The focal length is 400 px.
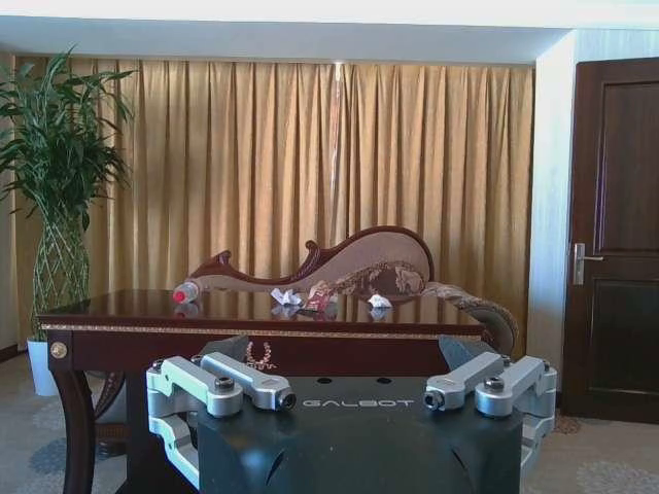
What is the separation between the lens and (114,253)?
3.183 metres

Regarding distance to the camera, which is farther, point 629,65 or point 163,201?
point 163,201

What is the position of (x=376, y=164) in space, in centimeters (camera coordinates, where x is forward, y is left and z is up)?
(323.4, -41.3, 68.2)

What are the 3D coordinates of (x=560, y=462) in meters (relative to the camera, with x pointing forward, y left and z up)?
(1.839, -1.087, -0.986)

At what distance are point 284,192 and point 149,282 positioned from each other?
4.275 ft

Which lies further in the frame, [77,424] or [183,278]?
[183,278]

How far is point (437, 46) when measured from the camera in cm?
263.3

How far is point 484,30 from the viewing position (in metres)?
2.379

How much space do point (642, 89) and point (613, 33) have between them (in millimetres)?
357

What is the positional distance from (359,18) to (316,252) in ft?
4.718

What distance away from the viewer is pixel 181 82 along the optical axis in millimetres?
3145

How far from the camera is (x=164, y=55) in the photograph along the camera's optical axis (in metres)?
2.923

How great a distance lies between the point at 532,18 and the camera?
91.04 inches

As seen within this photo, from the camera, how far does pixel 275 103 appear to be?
124.50 inches

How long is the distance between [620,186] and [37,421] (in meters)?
3.445

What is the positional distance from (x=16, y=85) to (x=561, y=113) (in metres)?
3.299

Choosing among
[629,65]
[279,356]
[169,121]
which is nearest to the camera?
[279,356]

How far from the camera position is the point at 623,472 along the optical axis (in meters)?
1.765

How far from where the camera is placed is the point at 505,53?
270.1 centimetres

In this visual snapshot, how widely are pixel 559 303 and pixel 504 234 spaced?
0.935 m

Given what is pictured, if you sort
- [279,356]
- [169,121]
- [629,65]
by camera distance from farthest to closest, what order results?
[169,121] → [629,65] → [279,356]

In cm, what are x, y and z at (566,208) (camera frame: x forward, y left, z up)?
(234.8, -142.0, 23.9)

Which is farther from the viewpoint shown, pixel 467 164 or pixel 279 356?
pixel 467 164
